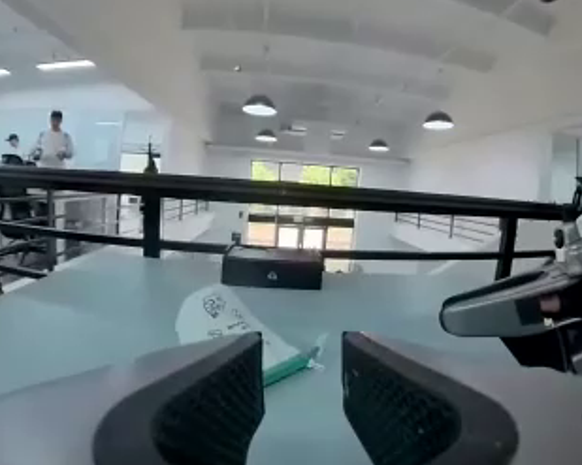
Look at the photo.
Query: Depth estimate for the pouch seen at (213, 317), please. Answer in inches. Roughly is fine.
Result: approximately 16 inches
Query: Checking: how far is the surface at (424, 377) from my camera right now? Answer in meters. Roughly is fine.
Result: approximately 0.08 meters
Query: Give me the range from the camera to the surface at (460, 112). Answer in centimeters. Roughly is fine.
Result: approximately 495 centimeters
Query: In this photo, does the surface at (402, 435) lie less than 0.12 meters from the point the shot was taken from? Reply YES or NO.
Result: YES
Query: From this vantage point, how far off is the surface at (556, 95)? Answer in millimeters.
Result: approximately 3177 millimeters
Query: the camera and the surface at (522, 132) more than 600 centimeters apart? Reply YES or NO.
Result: NO
